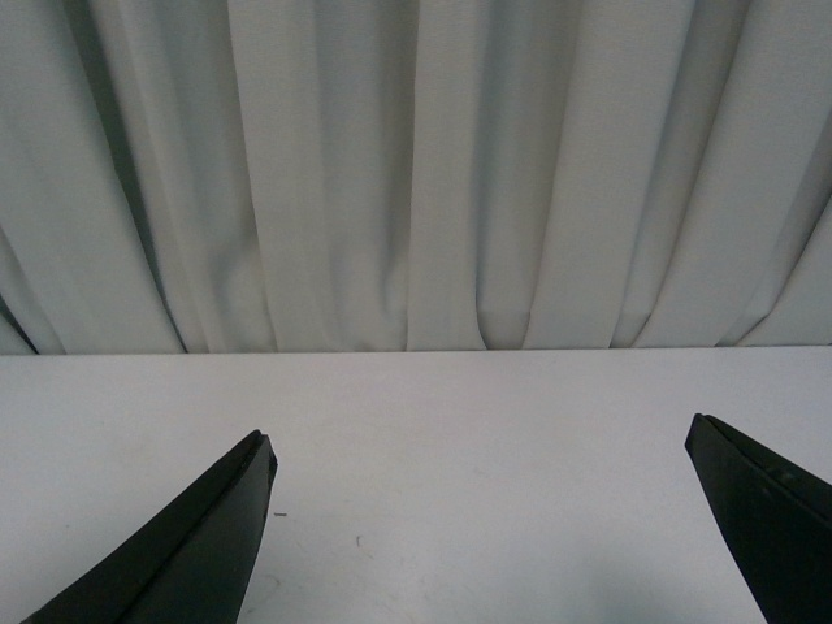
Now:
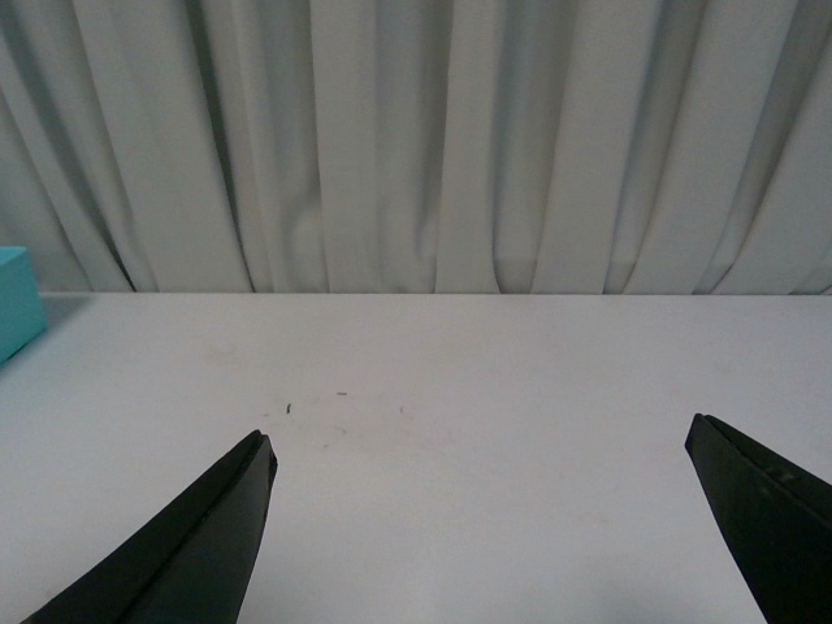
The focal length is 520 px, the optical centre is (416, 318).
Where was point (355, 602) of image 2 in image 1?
[353, 602]
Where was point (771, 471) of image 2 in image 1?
on the gripper
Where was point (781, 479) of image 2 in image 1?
on the gripper
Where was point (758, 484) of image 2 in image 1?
on the gripper
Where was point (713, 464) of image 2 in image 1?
on the gripper
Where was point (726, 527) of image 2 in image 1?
on the gripper
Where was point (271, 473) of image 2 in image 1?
on the gripper
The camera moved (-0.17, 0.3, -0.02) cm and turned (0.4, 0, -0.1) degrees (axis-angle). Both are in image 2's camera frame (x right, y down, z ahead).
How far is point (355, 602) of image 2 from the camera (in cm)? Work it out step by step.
Same point in image 1: (353, 602)
Lens distortion: small
With the camera's turn undone = (353, 602) rotated by (-0.4, 0, 0.1) degrees = (352, 607)
Parallax in y = 607 - 602 = 5 px, too small to triangulate
Estimated depth ≈ 33.7 cm
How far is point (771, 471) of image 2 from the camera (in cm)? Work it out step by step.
Same point in image 1: it moves with the camera, so can't triangulate
Estimated depth ≈ 8.0 cm
